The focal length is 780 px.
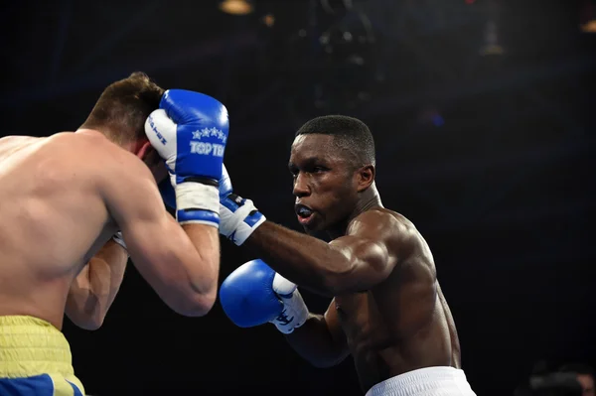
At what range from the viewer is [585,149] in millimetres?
9039

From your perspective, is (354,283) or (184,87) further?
(184,87)

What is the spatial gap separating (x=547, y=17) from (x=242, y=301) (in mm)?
5488

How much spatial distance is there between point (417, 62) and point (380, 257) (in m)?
5.74

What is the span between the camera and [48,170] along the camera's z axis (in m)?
2.04

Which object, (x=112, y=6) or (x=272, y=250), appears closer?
(x=272, y=250)

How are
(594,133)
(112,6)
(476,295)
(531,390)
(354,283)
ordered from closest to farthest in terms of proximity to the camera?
(354,283) → (531,390) → (112,6) → (594,133) → (476,295)

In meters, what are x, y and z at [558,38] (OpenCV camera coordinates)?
(2.57, -1.57, 7.68)

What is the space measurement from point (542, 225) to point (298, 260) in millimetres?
9244

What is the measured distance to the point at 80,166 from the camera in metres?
2.06

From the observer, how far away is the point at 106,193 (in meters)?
2.05

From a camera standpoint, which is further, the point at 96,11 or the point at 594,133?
the point at 594,133

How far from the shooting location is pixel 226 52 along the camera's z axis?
7.65 metres

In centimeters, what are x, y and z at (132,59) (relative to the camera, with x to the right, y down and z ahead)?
(-161, -136, 761)

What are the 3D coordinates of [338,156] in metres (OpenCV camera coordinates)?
(0.14, -0.15, 2.77)

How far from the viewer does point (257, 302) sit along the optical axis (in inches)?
118

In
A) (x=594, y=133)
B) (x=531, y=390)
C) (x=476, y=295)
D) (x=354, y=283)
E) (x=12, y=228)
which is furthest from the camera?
(x=476, y=295)

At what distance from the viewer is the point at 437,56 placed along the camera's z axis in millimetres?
7863

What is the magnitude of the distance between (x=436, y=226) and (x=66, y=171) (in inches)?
352

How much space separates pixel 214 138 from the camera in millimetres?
2271

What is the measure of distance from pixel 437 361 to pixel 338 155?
790 millimetres

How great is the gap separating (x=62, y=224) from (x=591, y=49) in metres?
6.95

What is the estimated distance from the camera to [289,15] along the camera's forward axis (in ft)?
21.4
